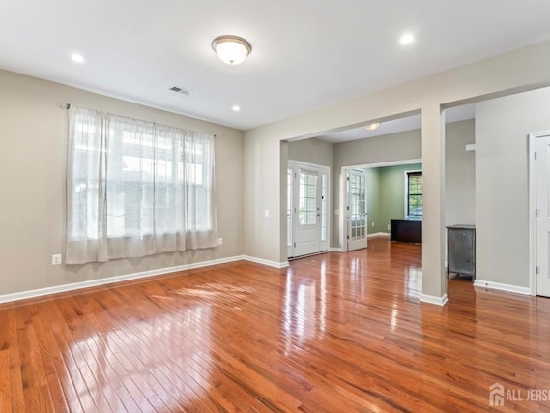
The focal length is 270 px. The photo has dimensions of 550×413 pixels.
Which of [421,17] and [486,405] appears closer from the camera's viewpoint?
[486,405]

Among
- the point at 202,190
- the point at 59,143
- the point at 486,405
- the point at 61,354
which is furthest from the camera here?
the point at 202,190

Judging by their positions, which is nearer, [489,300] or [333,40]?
[333,40]

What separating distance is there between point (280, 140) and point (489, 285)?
161 inches

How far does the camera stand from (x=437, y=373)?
1879mm

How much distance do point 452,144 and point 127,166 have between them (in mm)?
5931

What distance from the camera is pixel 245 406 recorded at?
162 centimetres

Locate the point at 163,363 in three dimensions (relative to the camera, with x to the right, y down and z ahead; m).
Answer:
(-0.85, 1.21, 2.10)

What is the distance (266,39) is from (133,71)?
180 centimetres

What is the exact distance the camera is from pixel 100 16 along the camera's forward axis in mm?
2394

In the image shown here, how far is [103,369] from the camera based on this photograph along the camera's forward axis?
6.61ft

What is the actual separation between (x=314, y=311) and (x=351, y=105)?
3.00 meters

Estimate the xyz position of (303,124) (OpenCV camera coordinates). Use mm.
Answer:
(505, -1460, 4756)

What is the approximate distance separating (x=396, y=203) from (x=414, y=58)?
7766 mm

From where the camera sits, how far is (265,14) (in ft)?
7.58

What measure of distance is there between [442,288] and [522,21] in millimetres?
2781

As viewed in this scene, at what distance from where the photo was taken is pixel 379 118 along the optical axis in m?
3.75

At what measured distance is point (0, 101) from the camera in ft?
11.1

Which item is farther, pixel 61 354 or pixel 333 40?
pixel 333 40

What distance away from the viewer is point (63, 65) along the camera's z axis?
3254 millimetres

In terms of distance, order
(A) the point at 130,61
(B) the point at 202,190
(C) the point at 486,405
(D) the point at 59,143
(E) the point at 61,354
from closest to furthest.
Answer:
(C) the point at 486,405 < (E) the point at 61,354 < (A) the point at 130,61 < (D) the point at 59,143 < (B) the point at 202,190

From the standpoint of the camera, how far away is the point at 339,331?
2.56 meters

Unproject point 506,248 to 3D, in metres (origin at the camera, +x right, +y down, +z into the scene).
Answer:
(3.25, 0.58, 3.68)
